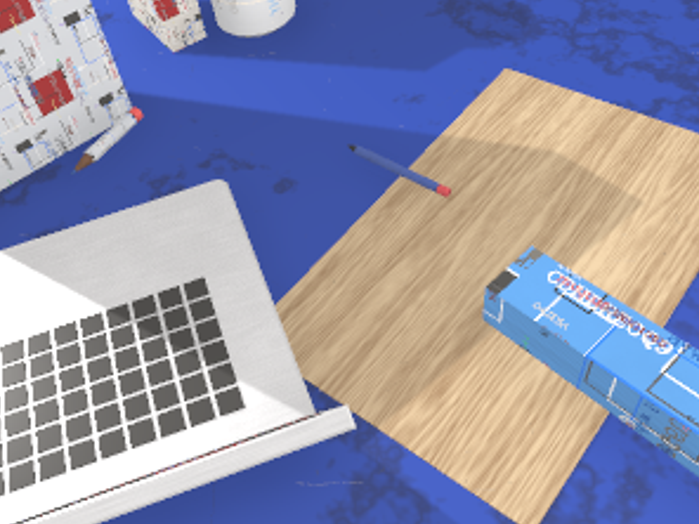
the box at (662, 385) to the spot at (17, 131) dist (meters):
0.512
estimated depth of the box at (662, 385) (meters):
0.415
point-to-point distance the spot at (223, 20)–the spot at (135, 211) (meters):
0.250
